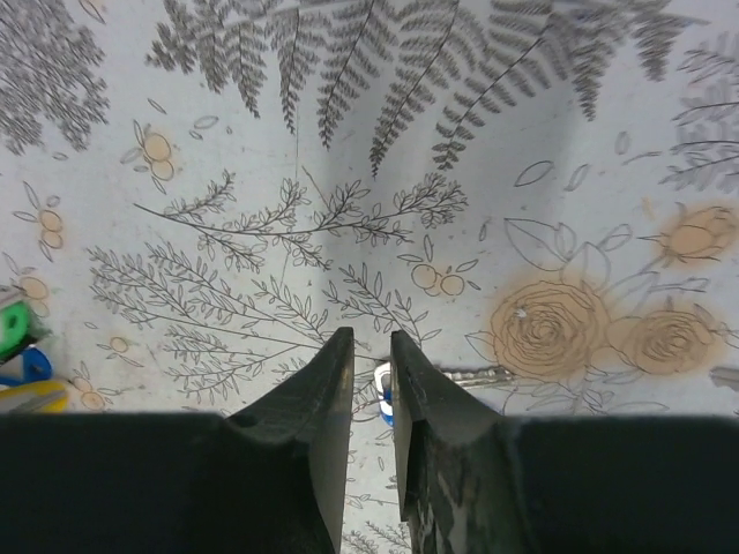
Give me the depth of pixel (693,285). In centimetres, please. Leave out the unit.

14.6

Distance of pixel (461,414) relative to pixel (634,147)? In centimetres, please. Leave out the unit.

10.4

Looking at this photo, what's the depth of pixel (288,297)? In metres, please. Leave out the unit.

0.174

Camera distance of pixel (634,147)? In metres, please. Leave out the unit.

0.133

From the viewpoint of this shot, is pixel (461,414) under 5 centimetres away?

no

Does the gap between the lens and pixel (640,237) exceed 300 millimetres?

no

